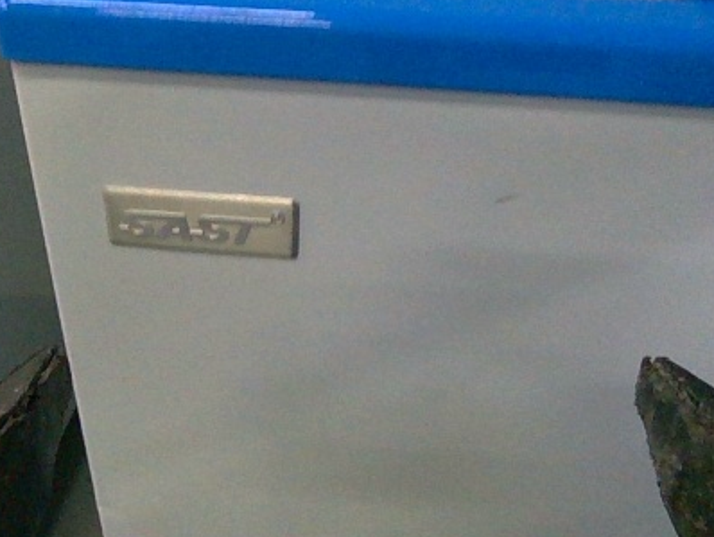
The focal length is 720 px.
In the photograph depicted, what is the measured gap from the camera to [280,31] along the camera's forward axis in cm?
22.0

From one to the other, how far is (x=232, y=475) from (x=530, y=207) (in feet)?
0.620

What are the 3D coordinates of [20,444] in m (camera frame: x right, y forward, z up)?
(-0.040, 0.083, -0.021)

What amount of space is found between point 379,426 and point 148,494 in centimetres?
13.0

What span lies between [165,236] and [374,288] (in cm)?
8.2

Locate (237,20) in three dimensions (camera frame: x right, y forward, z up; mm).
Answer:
(-38, 220, 78)

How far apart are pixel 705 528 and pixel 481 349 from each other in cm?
19.7

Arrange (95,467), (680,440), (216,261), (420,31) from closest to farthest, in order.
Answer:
(680,440) < (420,31) < (216,261) < (95,467)

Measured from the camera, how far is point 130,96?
0.240 meters

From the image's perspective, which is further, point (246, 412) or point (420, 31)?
point (246, 412)

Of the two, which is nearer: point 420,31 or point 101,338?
point 420,31

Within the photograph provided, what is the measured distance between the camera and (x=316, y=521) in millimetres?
354

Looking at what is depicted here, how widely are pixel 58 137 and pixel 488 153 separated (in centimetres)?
15.3

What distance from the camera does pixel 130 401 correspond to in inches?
12.59

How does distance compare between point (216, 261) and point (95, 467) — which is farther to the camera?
point (95, 467)

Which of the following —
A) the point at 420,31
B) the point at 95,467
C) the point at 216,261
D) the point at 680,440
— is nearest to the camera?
the point at 680,440

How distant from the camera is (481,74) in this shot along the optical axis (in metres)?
0.226

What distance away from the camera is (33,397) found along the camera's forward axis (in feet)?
0.278

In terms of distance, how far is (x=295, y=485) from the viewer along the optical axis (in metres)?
0.340

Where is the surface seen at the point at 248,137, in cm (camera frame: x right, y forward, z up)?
(-3.8, 24.6, 4.6)

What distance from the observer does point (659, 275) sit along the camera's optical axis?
268 mm

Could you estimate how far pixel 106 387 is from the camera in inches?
12.44

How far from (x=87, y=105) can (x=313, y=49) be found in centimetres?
8.4
